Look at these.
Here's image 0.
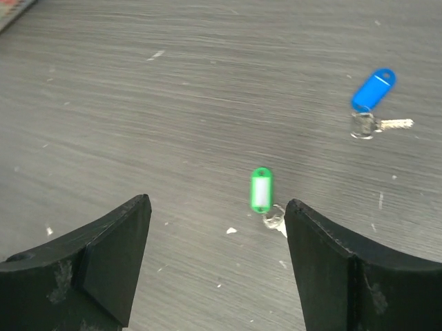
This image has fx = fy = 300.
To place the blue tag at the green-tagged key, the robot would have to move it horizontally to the left in the image.
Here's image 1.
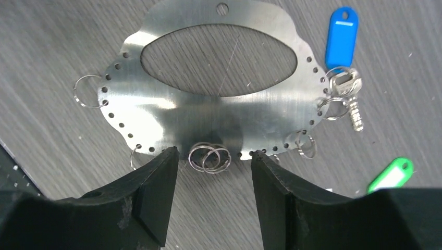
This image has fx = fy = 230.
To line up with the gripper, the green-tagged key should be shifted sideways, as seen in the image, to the left.
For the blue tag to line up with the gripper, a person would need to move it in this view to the left.
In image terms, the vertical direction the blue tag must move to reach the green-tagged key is down.
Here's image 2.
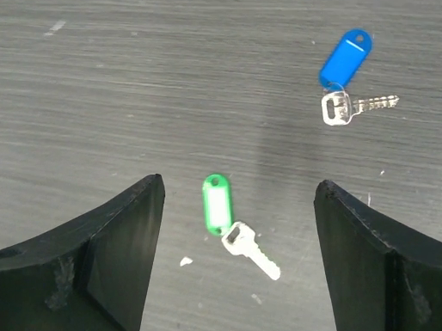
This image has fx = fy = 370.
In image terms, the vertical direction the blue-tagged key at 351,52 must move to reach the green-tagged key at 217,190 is down.
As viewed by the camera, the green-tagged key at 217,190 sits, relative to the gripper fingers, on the left.
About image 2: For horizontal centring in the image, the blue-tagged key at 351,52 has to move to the left.
